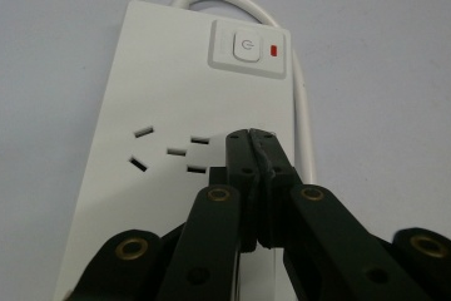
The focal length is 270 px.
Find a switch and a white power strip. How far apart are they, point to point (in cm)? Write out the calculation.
Switch: pixel (247, 44), depth ≈ 13.2 cm
White power strip: pixel (199, 84), depth ≈ 12.4 cm
Difference in the image plane ≈ 3.1 cm
Depth difference = 13.2 - 12.4 = 0.8 cm
Total distance = sqrt(difference in the image plane^2 + depth difference^2) = sqrt(3.1^2 + 0.8^2) = 3.2 cm
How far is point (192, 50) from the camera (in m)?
0.129
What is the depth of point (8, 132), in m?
0.126
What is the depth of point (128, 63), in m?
0.122
